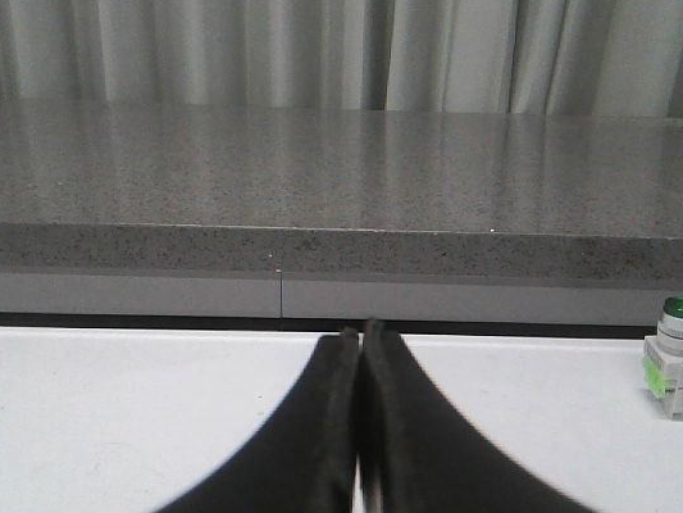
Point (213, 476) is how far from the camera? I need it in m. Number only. 0.073
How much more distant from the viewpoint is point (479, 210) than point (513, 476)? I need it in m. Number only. 0.492
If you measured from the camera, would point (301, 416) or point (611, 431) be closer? point (301, 416)
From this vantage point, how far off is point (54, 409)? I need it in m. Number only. 0.450
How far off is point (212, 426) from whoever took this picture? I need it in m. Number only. 0.434
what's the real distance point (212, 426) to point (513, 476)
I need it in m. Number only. 0.389
